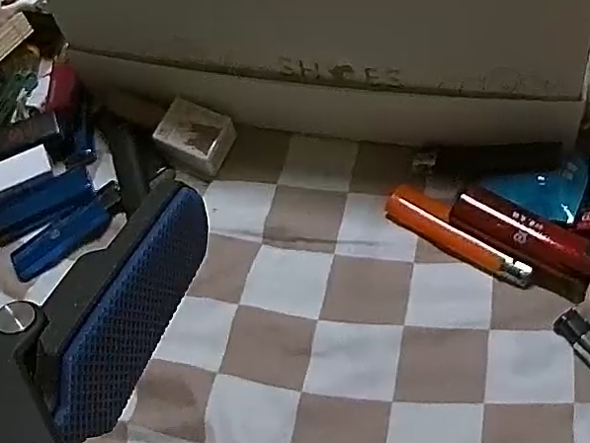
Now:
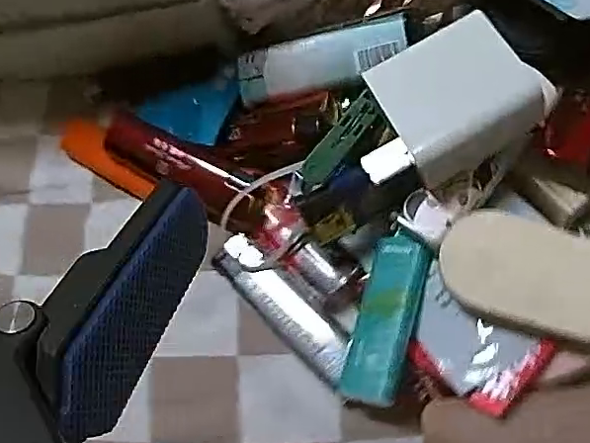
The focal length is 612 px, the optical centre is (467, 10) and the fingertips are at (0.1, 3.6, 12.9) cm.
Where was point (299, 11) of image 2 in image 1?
out of view
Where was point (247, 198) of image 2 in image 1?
out of view
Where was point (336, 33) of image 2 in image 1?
out of view
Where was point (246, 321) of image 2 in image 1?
[580, 374]
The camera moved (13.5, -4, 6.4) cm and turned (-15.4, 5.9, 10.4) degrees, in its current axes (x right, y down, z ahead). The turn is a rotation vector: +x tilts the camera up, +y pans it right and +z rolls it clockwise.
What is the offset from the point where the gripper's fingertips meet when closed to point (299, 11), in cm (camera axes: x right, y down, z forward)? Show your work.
Same point in image 1: out of view, so can't triangulate
Depth ≈ 25.3 cm
Right of the camera ≈ -7.1 cm
Down from the camera ≈ 0.0 cm
From the fingertips = (right, down, depth) − fingertips = (-7.1, 0.0, 25.3) − (0.1, 3.6, 12.9) = (-7.2, -3.6, 12.4) cm
Between the fingers? no
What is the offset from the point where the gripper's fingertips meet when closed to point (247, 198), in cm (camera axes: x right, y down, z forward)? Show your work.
Same point in image 1: out of view, so can't triangulate
Depth ≈ 22.6 cm
Right of the camera ≈ -8.8 cm
Down from the camera ≈ 7.5 cm
From the fingertips = (right, down, depth) − fingertips = (-8.8, 7.5, 22.6) − (0.1, 3.6, 12.9) = (-8.9, 3.9, 9.7) cm
Between the fingers? no
